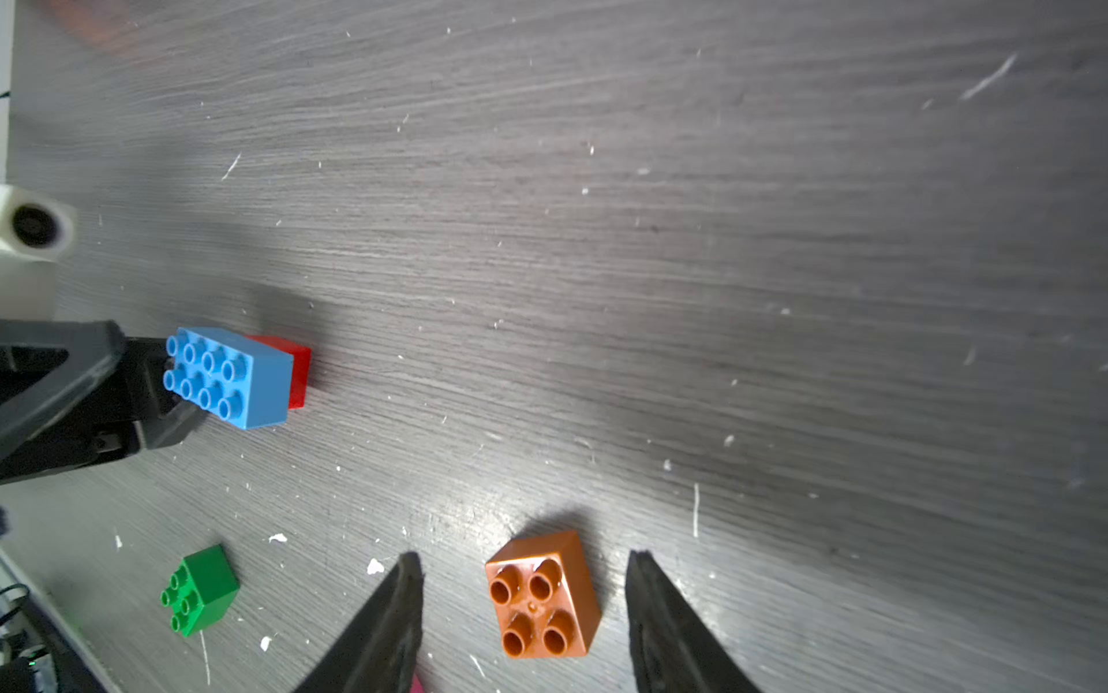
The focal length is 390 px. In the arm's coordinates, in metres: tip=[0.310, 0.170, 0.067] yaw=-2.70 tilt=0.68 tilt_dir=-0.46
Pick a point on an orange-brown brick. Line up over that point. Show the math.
Orange-brown brick: pixel (543, 595)
Going straight down, the gripper lands at: (601, 504)
Error right in the picture ≈ -0.015 m
Error up in the picture ≈ -0.026 m
Picture right, in the arm's axes = (cos(yaw), sin(yaw)) = (cos(-2.70), sin(-2.70)) = (-0.904, -0.427)
Picture up, in the arm's axes = (-sin(yaw), cos(yaw)) = (0.427, -0.904)
Move = error right × picture right + error up × picture up = -0.015 × (-0.904, -0.427) + (-0.026) × (0.427, -0.904) = (0.002, 0.030) m
Goal = tip + move = (0.310, 0.170) + (0.002, 0.030) = (0.312, 0.200) m
Distance to move = √(0.002² + 0.030²) = 0.030 m
Lined up already (within 0.02 m)? 0.030 ≥ 0.02, so no
